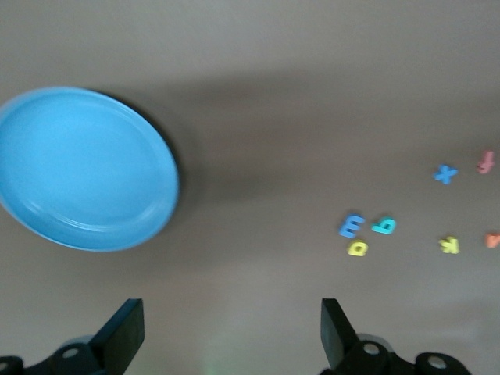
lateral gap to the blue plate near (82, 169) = Left: 189 millimetres
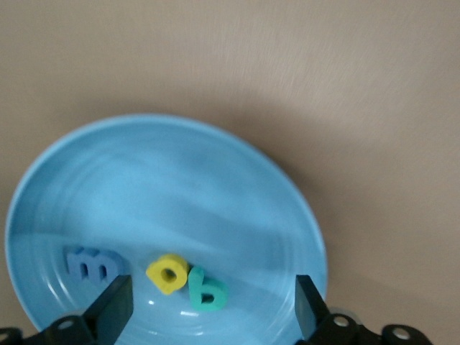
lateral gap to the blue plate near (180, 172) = Left: 21 millimetres
